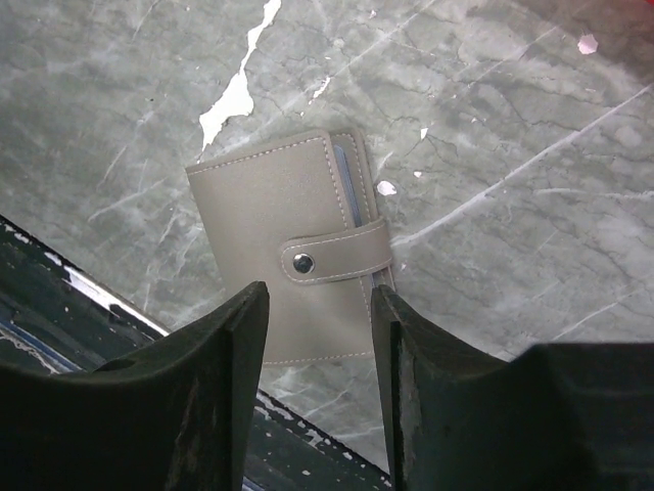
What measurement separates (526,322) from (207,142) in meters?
0.174

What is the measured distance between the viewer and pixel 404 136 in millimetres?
175

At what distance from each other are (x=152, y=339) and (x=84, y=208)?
82 millimetres

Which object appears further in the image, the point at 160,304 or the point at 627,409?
the point at 160,304

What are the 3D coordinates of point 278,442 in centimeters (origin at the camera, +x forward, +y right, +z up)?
(23.5, -3.3, -11.8)

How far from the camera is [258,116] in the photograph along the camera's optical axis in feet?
0.604

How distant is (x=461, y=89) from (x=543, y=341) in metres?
0.122

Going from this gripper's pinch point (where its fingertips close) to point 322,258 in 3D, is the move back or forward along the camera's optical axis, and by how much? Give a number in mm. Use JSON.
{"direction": "forward", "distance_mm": 24}

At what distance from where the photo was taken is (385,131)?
176 millimetres

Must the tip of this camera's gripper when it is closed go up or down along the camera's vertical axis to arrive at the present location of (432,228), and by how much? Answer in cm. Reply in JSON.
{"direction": "up", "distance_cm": 2.3}

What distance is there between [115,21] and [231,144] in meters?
0.077

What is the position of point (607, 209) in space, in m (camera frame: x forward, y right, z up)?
(0.168, 0.115, 0.014)

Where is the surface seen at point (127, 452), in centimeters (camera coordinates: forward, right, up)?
(5.7, -3.0, -3.0)

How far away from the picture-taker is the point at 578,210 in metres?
0.170

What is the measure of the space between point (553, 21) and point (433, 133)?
6.0cm

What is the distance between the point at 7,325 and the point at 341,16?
261 mm

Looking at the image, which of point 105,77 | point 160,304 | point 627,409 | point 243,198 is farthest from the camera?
point 160,304

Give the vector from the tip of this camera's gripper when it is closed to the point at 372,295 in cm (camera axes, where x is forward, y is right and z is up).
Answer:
(1.9, 1.9, -0.5)

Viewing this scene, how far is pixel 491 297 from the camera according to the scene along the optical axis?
18.8cm

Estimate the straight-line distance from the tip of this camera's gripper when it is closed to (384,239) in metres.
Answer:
0.045

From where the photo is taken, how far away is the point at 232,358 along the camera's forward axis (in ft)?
0.341

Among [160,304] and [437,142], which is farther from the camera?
[160,304]

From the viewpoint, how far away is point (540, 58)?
15.7 cm

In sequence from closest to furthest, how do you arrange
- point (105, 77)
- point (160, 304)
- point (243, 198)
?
point (243, 198) < point (105, 77) < point (160, 304)

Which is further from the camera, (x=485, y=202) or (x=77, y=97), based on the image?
(x=77, y=97)

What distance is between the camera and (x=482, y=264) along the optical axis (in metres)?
0.184

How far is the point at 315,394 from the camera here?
221 millimetres
